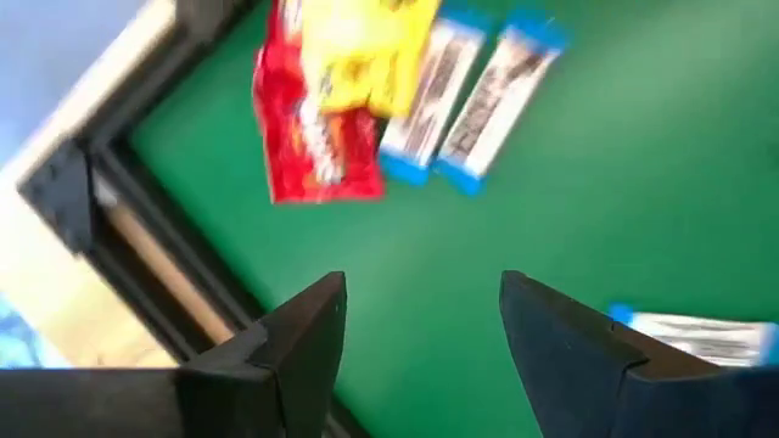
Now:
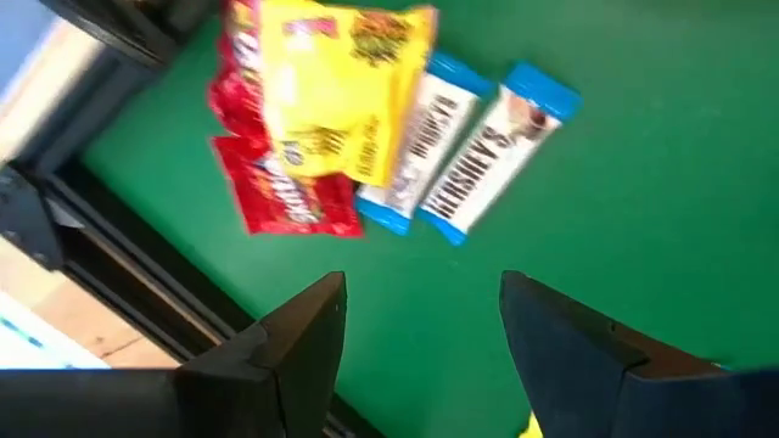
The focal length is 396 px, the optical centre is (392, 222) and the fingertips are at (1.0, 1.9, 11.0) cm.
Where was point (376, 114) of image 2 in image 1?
[398, 50]
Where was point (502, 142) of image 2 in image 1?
[506, 81]
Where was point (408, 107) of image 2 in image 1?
[424, 49]
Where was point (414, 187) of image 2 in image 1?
[430, 133]
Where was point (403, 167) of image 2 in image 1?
[421, 110]
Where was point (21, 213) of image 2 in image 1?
[65, 189]
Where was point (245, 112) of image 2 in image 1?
[286, 73]
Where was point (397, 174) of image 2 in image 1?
[416, 114]
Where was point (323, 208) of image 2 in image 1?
[347, 162]
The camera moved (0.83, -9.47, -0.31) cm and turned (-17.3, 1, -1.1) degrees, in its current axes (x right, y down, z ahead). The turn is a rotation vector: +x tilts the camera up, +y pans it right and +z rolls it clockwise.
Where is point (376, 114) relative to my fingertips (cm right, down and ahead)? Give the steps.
Same point in image 1: (398, 50)
Lens distortion: small
With the camera's turn undone = (398, 50) rotated by (17.3, -1, 1.1) degrees = (397, -119)
Shift in y = -119 − 114 = -233 px
Pixels from centre = -119 − 222 = -341 px
Depth = (focal length × move down − pixels from centre × move ahead) / shift = (396 × (-9.47) − (-341) × (-0.31)) / (-233) = (-3750.12 − 105.71) / (-233) = -3855.83 / (-233) = 16.5 cm
Right of the camera = (x − centre x) × depth / focal length = (376 − 392) × 16.5 / 396 = -0.7 cm
Down from the camera = (y − centre y) × depth / focal length = (114 − 222) × 16.5 / 396 = -4.5 cm
Offset = (right, down, depth) − fingertips = (-0.7, -4.5, 16.5) − (1.0, 1.9, 11.0) = (-1.7, -6.4, 5.5) cm
Between the fingers? no
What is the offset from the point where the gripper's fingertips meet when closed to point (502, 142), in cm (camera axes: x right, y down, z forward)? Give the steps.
Same point in image 1: (506, 81)
Lens distortion: small
With the camera's turn undone = (506, 81) rotated by (17.3, -1, 1.1) degrees = (522, -71)
Shift in y = -71 − 142 = -213 px
Pixels from centre = -71 − 222 = -293 px
Depth = (focal length × move down − pixels from centre × move ahead) / shift = (396 × (-9.47) − (-293) × (-0.31)) / (-213) = (-3750.12 − 90.83) / (-213) = -3840.95 / (-213) = 18.0 cm
Right of the camera = (x − centre x) × depth / focal length = (502 − 392) × 18.0 / 396 = 5.0 cm
Down from the camera = (y − centre y) × depth / focal length = (142 − 222) × 18.0 / 396 = -3.6 cm
Offset = (right, down, depth) − fingertips = (5.0, -3.6, 18.0) − (1.0, 1.9, 11.0) = (4.0, -5.5, 7.0) cm
Between the fingers? no
